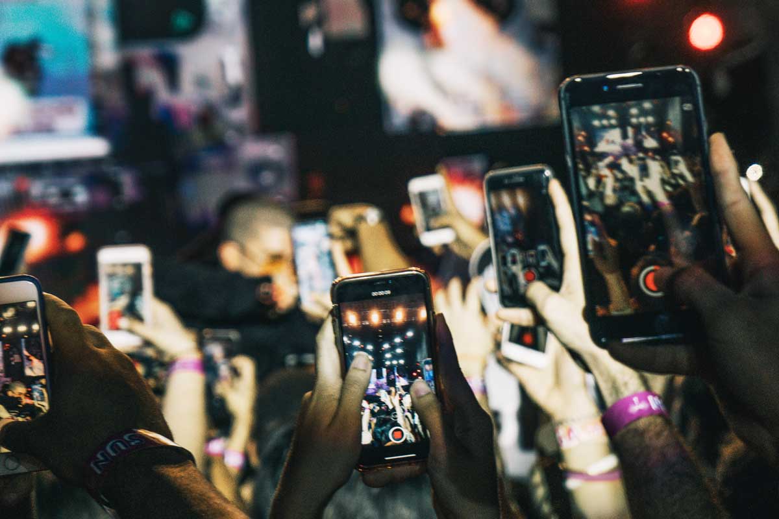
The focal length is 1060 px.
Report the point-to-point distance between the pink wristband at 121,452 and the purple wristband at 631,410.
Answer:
My estimate is 45.0 centimeters.
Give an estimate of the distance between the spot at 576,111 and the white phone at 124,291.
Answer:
I'd say 69.3 centimeters.
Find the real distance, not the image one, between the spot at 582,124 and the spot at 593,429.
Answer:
Roughly 31.7 centimeters.
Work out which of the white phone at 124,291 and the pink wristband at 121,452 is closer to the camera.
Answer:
Looks like the pink wristband.
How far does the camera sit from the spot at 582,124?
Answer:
The depth is 93.4 centimeters.
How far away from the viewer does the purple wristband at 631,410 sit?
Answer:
Approximately 96.5 centimeters.
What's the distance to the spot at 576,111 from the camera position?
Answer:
93.6 centimeters or so.
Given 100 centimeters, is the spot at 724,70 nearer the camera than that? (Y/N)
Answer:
N
